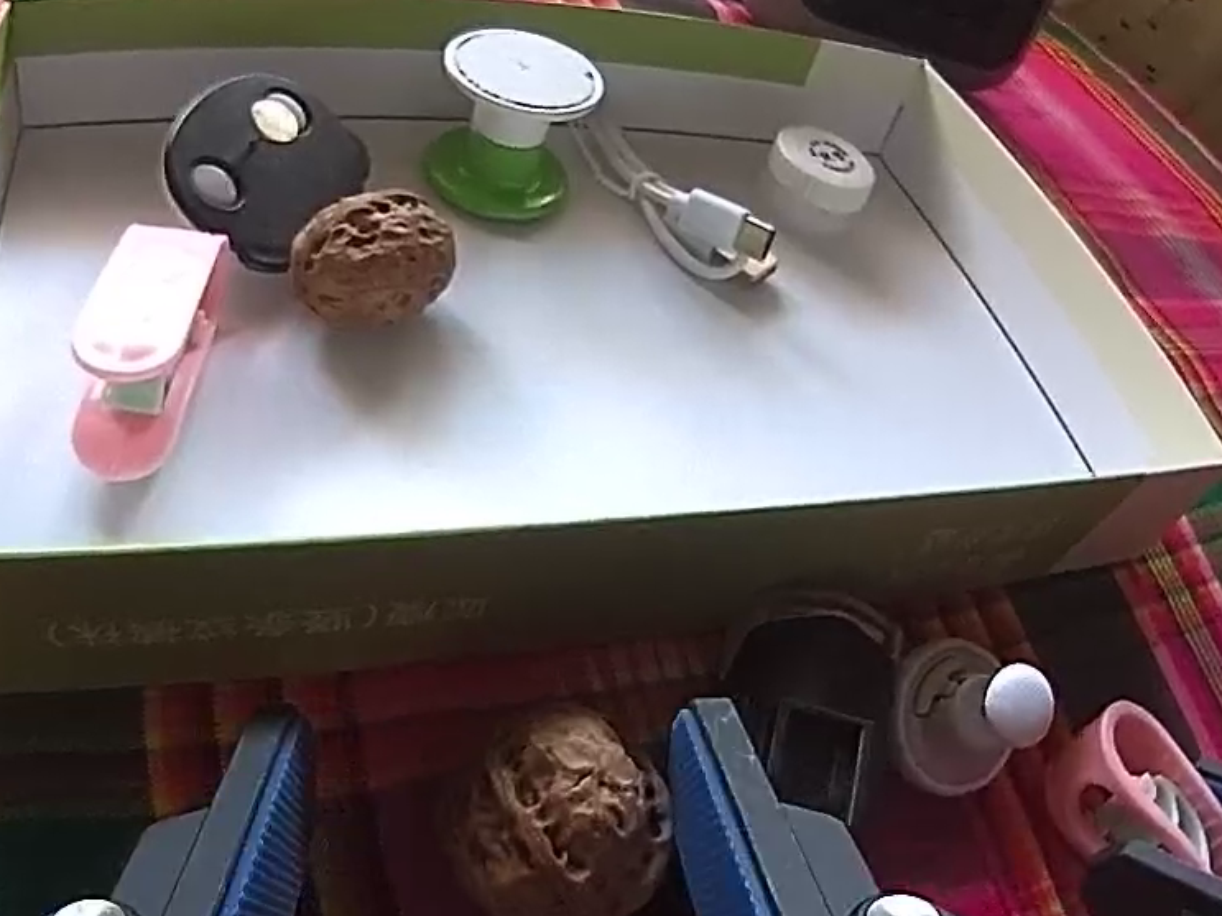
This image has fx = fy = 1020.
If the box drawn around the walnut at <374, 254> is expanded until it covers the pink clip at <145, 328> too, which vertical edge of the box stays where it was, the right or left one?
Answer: right
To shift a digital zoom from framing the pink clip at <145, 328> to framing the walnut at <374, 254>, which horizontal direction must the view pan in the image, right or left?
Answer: right
